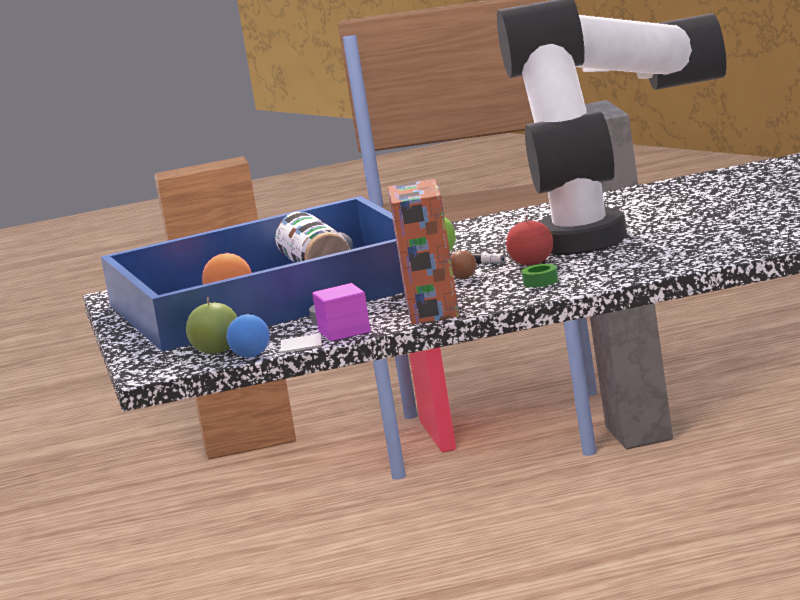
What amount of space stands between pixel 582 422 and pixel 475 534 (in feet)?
1.400

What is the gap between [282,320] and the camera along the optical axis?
4117mm

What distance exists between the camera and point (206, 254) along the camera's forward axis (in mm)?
4366

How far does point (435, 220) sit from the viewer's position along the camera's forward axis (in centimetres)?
397.0

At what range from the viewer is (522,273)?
4.098 metres

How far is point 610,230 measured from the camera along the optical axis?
4221mm

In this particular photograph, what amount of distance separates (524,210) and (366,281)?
0.446 metres

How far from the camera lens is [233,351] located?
3.966 meters

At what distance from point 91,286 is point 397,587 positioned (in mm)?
2619

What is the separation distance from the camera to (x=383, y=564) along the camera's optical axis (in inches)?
215.71

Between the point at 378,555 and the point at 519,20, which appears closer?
the point at 519,20

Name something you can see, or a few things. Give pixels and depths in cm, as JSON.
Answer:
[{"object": "block", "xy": [341, 312], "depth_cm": 398.2}, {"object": "battery", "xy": [489, 258], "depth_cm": 423.4}]

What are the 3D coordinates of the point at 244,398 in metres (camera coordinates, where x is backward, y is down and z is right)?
(-6.215, 0.204, -0.322)

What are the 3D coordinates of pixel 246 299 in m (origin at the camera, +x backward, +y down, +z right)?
(-4.093, -0.001, -0.209)

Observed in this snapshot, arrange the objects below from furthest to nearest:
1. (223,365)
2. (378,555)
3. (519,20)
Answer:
(378,555) > (519,20) > (223,365)

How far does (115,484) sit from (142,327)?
205.6cm

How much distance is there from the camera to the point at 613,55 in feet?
14.389

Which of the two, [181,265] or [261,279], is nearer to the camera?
[261,279]
